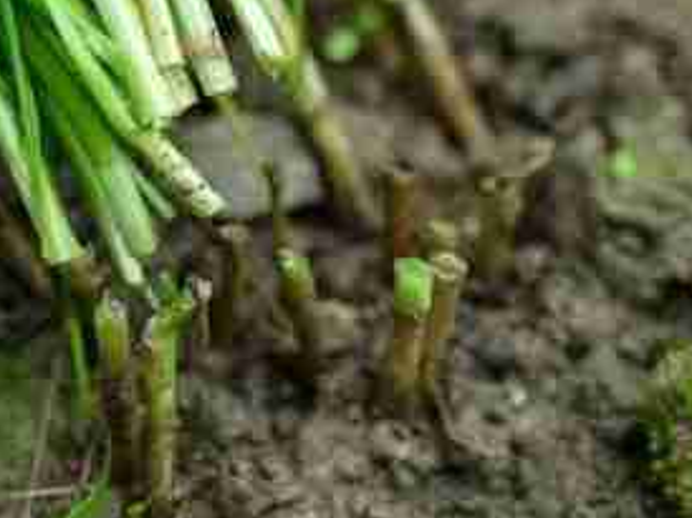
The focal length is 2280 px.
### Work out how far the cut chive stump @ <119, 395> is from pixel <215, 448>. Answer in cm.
Roughly 2.2cm

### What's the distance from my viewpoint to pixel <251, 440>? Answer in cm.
Roughly 30.4cm

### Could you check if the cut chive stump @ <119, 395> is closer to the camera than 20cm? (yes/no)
No

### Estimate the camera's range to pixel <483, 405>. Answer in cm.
Roughly 30.9cm

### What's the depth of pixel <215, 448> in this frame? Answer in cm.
Roughly 30.3cm

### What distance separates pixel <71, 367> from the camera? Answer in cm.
Roughly 30.5cm

